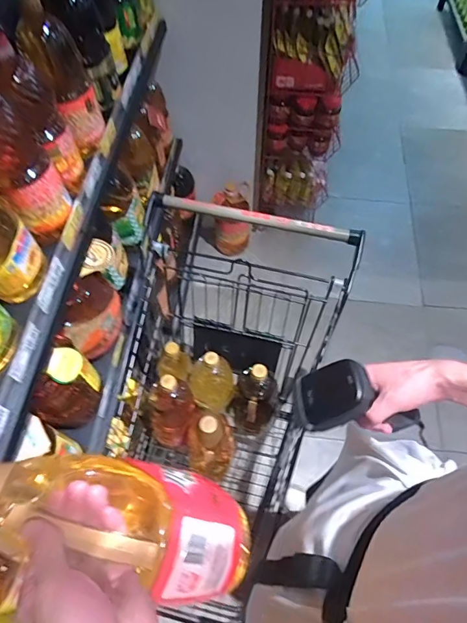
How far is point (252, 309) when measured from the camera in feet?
2.978

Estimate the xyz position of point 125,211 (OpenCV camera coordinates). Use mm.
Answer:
(-287, -267, 1086)

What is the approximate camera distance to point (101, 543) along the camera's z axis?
30.4 centimetres

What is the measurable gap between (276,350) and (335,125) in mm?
884

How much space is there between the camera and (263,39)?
1.193 metres

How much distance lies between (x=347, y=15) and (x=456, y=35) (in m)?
1.478

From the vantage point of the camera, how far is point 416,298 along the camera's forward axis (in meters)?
1.665

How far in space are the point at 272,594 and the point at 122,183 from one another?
0.954 metres

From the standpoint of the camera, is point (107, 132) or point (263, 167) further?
point (263, 167)

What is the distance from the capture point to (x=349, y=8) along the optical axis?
113.3 cm

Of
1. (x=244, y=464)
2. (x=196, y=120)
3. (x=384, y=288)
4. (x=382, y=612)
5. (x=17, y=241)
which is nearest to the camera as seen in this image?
(x=382, y=612)

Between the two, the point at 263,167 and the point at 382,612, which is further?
the point at 263,167

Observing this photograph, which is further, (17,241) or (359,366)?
(17,241)

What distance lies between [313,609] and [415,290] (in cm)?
150.4

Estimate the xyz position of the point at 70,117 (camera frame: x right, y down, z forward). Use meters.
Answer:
(-0.312, -0.372, 0.781)

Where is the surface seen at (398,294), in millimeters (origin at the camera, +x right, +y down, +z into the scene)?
(678, -71, 1676)

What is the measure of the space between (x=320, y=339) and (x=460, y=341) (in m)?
0.971

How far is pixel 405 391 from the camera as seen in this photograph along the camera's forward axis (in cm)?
45.7

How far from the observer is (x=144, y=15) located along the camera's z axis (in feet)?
3.460

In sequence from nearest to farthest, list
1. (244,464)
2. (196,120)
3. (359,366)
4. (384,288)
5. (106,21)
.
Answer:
(359,366) < (106,21) < (244,464) < (196,120) < (384,288)

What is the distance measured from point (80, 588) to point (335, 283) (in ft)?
2.243

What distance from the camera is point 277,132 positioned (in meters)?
1.428

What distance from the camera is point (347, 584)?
14.27 inches
